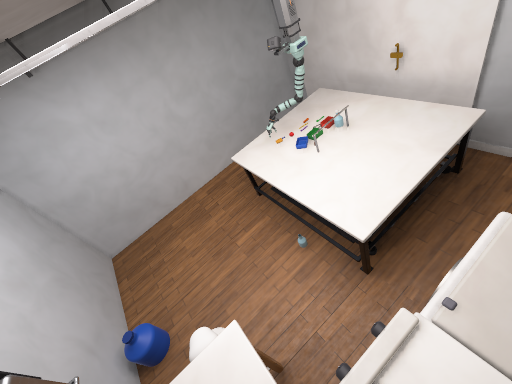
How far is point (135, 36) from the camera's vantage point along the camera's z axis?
2881mm

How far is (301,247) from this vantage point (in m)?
2.74

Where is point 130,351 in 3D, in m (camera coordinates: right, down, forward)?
(-1.193, 1.516, 2.306)

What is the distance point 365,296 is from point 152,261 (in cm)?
278.7

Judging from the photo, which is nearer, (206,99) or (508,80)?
(508,80)

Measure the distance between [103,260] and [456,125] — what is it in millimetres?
4567

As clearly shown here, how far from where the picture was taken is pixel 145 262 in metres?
3.52

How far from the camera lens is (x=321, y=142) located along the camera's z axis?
267.3cm

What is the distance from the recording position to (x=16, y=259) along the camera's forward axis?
2.21 m

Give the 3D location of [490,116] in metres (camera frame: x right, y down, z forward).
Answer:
(2.375, -0.765, 2.457)

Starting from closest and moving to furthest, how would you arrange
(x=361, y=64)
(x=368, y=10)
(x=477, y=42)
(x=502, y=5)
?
(x=502, y=5) < (x=477, y=42) < (x=368, y=10) < (x=361, y=64)

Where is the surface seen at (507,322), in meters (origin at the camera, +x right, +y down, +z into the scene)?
(1.060, 0.550, 1.023)

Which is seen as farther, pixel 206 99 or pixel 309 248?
pixel 206 99

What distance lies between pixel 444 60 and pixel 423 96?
0.44 metres

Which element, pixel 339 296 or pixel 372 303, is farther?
pixel 339 296

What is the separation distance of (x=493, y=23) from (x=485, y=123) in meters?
0.98

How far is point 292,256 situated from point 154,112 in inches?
103.69

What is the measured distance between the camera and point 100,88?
2.89 metres

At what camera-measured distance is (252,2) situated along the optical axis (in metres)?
3.48

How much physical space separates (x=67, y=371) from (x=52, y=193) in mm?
2132

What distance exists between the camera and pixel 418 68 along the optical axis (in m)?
2.62

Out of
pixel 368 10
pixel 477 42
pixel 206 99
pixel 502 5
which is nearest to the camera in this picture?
pixel 502 5

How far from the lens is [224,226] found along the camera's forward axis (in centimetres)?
341.0
